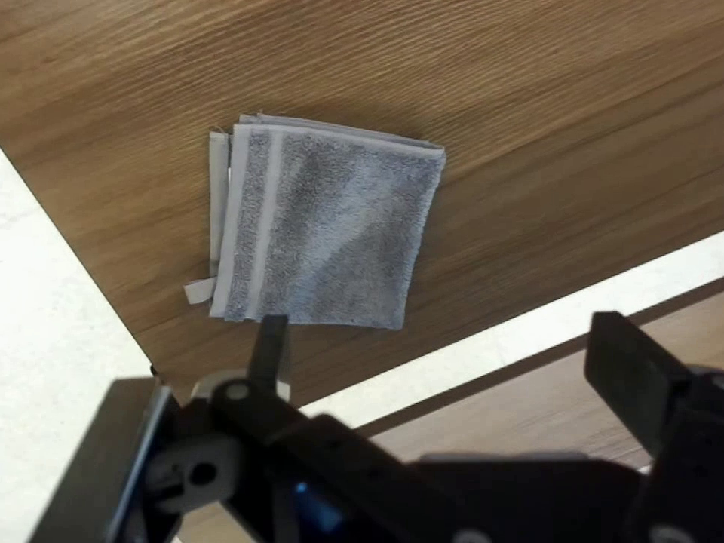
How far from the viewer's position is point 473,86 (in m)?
0.443

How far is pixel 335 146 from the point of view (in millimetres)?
429

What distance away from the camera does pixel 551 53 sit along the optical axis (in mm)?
441

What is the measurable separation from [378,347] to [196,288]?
0.180 meters

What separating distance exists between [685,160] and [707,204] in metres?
0.053

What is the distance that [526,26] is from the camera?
0.429 meters

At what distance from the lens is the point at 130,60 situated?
0.398 metres

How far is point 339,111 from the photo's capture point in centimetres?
43.6

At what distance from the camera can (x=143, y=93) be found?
16.10 inches

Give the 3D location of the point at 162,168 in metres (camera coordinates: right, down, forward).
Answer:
(-0.158, -0.081, 0.435)

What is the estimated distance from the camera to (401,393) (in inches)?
56.16

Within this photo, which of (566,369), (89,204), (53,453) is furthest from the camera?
(53,453)

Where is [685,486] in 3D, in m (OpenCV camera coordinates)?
(0.047, 0.031, 0.081)

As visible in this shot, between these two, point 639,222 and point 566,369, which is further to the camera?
point 639,222

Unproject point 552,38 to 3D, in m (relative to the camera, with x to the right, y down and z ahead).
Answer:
(0.148, -0.181, 0.436)

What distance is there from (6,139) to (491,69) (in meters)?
0.373

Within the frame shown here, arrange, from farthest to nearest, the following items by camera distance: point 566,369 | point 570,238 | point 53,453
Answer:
1. point 53,453
2. point 570,238
3. point 566,369

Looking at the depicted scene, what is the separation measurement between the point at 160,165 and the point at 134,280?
10.6cm

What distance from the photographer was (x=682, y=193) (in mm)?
509

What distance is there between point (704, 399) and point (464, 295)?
1.354 ft

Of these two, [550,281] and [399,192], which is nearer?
[399,192]

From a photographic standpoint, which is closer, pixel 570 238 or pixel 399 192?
pixel 399 192

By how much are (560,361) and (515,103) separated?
0.210 m
